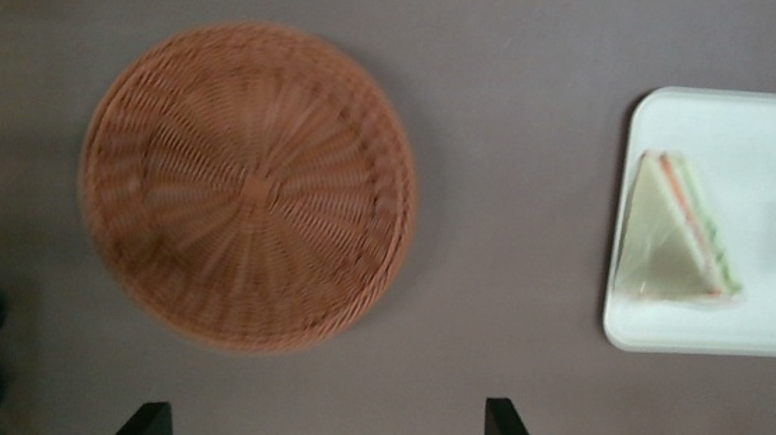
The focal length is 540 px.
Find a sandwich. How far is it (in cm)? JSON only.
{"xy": [675, 234], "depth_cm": 54.5}
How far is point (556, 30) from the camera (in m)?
0.507
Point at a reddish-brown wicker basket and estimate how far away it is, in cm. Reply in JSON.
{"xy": [250, 186], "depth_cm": 51.3}
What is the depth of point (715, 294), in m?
0.556
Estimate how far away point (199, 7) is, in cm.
49.5
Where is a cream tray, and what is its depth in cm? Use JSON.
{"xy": [738, 326], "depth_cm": 56.9}
